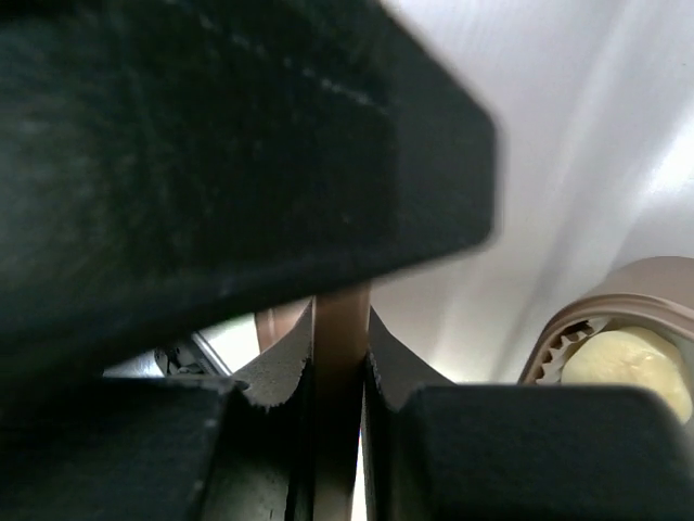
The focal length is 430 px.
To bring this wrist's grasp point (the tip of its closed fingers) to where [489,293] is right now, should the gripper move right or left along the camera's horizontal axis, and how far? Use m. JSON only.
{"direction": "right", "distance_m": 0.059}

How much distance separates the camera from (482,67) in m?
0.16

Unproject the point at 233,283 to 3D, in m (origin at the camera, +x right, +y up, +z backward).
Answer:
(-0.010, -0.002, -0.037)

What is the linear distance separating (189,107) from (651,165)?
13.9 centimetres

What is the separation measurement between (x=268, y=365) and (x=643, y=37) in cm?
13.8

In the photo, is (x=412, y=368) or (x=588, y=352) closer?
(x=412, y=368)

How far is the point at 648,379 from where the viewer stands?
11.7 centimetres

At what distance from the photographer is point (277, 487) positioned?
0.06 meters

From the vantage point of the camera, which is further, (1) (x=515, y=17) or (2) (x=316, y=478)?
(1) (x=515, y=17)

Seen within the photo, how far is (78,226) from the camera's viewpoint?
32 mm

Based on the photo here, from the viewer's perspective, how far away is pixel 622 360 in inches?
4.76

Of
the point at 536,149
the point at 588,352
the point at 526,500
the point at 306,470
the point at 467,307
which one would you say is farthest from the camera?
the point at 467,307

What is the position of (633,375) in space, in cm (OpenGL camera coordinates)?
(8.1, -3.3, -12.0)

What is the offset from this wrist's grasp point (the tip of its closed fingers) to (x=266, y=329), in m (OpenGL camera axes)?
(-0.052, -0.028, -0.132)

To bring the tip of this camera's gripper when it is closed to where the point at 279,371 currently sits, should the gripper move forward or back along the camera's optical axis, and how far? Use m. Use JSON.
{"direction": "back", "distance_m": 0.062}

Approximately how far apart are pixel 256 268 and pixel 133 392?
1.4 centimetres

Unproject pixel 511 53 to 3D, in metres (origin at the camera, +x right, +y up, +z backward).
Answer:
(0.057, 0.073, -0.149)

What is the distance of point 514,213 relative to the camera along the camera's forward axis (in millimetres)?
157

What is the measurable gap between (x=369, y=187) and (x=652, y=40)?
12.9cm

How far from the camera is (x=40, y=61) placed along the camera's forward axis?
0.03 m

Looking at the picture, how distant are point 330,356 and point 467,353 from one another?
10.8 cm

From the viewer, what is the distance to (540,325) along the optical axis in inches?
6.19

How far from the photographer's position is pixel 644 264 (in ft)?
0.40

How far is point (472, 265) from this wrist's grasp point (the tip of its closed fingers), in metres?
0.06

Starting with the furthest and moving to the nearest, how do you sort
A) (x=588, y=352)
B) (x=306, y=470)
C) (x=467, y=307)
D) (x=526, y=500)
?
(x=467, y=307) > (x=588, y=352) > (x=306, y=470) > (x=526, y=500)
